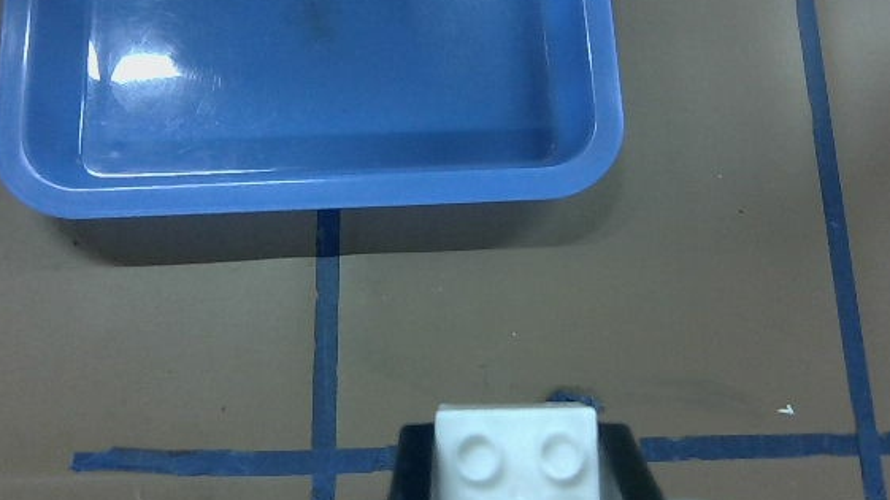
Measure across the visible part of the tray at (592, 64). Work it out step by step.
Real size ≈ 26.1 cm
Edge pixels: (0, 39), (614, 39)
Size in pixels = 614 - 0 = 614 px
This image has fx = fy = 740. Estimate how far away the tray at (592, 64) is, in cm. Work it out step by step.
Distance from the camera = focal length × real size / size in pixels = 740 × 26.1 / 614 = 31.5 cm
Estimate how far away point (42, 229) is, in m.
0.320
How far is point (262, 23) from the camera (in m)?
0.351
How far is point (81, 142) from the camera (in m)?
0.330
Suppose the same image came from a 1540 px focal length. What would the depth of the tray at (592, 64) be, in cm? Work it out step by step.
Distance from the camera = focal length × real size / size in pixels = 1540 × 26.1 / 614 = 65.5 cm
